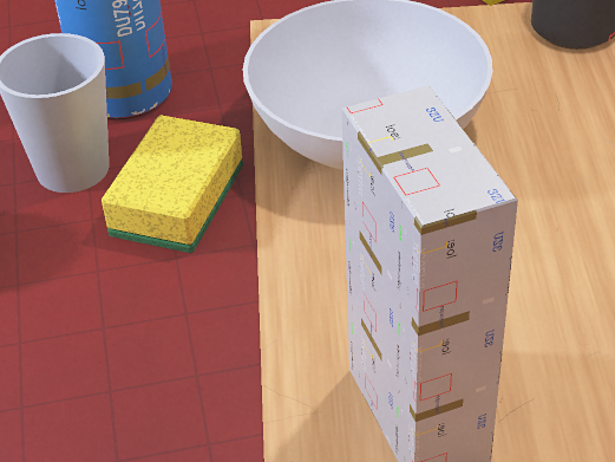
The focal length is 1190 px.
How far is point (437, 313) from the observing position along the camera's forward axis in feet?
1.616

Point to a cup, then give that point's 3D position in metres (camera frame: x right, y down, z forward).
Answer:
[59, 118], at (-0.145, -0.066, 0.701)

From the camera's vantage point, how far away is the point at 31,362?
64.7cm

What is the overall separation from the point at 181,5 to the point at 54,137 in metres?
0.230

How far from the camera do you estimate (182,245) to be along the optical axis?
701mm

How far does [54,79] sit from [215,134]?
108 mm

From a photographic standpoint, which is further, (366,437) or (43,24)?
(43,24)

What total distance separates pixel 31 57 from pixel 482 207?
1.231ft

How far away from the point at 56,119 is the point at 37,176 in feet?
0.214

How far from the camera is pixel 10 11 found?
2.976ft

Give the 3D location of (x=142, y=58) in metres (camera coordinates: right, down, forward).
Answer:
(-0.107, -0.111, 0.772)

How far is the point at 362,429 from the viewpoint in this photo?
60.2 centimetres

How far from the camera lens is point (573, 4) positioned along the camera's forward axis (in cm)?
80.6

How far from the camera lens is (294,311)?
664 millimetres

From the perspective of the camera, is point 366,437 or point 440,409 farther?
point 366,437

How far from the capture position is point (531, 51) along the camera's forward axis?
836 millimetres

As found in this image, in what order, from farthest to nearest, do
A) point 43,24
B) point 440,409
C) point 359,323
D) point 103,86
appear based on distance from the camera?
1. point 43,24
2. point 103,86
3. point 359,323
4. point 440,409

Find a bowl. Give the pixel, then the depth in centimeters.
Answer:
[359,66], 80.5 centimeters

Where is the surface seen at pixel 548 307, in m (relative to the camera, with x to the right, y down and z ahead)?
(0.133, 0.042, 0.657)

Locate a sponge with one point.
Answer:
(174, 183)
